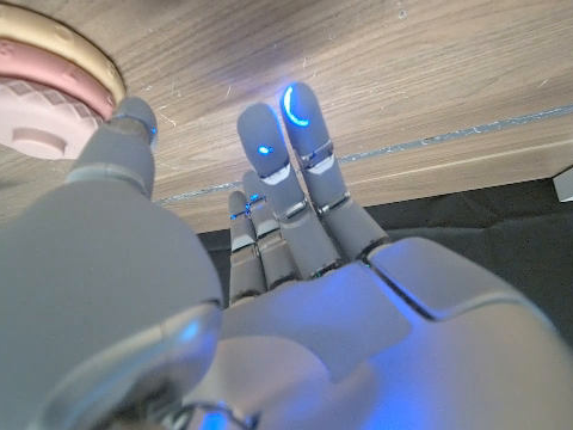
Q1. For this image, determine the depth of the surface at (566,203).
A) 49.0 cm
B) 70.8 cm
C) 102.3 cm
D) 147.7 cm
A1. A

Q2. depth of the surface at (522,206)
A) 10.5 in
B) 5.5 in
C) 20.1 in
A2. C

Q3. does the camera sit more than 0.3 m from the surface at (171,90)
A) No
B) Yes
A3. A

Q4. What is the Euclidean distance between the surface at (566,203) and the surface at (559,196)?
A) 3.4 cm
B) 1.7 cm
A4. B

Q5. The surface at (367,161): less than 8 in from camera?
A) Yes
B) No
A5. B

